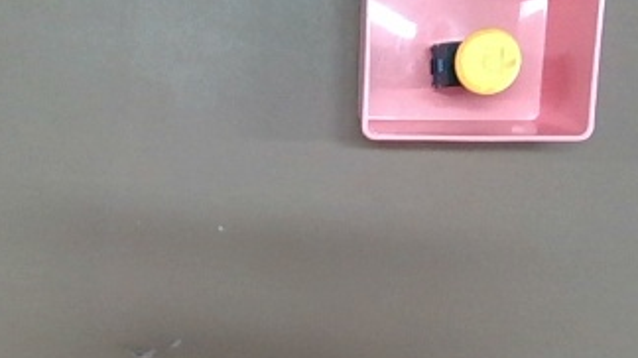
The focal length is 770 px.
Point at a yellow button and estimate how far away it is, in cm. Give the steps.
Pixel: (489, 58)
Edges: (455, 60), (520, 60)
Size in the image = 520 − 455 = 65 px
True size ≈ 4.0 cm
Distance = focal length × true size ÷ size in the image = 770 × 4.0 ÷ 65 = 47.4 cm
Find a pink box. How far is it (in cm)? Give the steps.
Pixel: (422, 2)
Edges: (363, 49), (599, 49)
Size in the image = 599 − 363 = 236 px
True size ≈ 15.0 cm
Distance = focal length × true size ÷ size in the image = 770 × 15.0 ÷ 236 = 48.9 cm
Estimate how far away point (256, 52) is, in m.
0.533
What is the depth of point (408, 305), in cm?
56.9
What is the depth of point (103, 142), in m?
0.547
